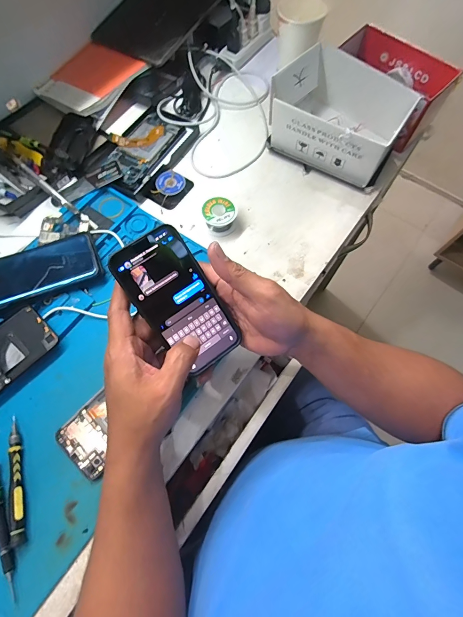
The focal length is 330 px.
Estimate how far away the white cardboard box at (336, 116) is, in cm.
50.5
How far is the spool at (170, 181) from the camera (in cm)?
51.8
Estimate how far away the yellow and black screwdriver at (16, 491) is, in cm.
35.5
